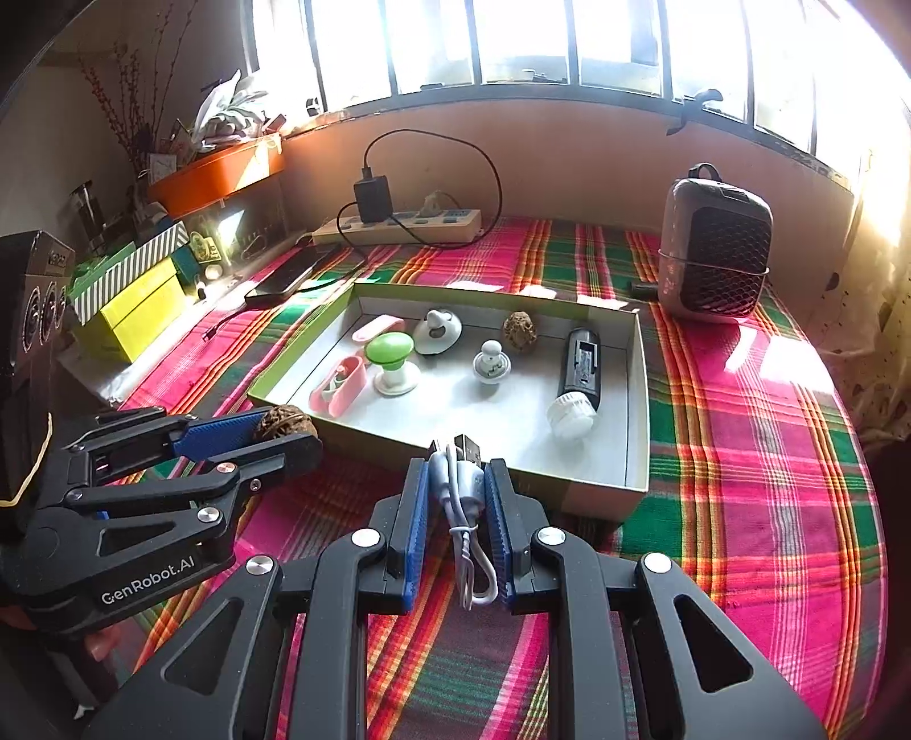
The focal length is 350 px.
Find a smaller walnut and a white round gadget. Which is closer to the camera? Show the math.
Smaller walnut: at (520, 335), depth ~ 23.9 cm
White round gadget: at (570, 414), depth ~ 18.4 cm
Comparison: 18.4 < 23.9
Closer: white round gadget
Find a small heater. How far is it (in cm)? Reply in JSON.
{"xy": [716, 235], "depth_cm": 20.9}
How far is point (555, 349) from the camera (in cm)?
25.6
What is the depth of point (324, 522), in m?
0.176
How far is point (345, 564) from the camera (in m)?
0.069
